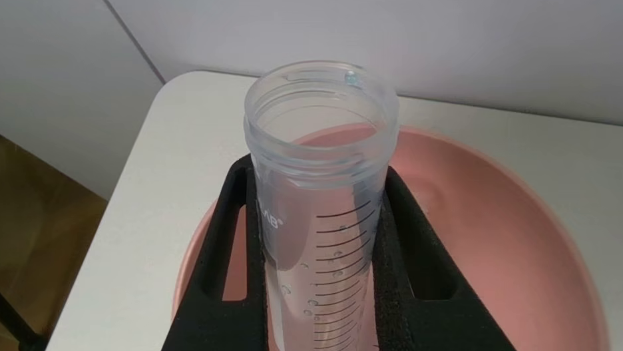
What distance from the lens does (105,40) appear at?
299 mm

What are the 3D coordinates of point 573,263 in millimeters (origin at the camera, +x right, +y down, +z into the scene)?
(91, 31, 155)

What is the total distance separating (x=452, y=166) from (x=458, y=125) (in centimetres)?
8.4

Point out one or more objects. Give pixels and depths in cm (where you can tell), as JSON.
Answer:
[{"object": "empty clear test tube", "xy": [322, 146]}, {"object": "bowl", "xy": [508, 246], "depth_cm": 18.4}]

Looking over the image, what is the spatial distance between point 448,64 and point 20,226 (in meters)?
1.269

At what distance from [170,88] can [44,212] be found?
106.4cm

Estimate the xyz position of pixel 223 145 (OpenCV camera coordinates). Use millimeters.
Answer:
(-58, -20, 281)

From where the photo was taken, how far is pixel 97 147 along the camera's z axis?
0.559 m

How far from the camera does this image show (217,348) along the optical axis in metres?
0.069

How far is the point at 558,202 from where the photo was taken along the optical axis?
0.793ft

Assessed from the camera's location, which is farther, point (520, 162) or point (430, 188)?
point (520, 162)

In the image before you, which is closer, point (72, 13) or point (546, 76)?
point (546, 76)

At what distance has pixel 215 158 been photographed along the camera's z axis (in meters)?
0.279

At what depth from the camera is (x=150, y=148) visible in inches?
11.31

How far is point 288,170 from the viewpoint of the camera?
96 millimetres

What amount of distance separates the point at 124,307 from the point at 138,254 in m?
0.032

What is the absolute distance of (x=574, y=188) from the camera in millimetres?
244

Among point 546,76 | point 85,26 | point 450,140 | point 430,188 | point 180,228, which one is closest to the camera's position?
point 450,140
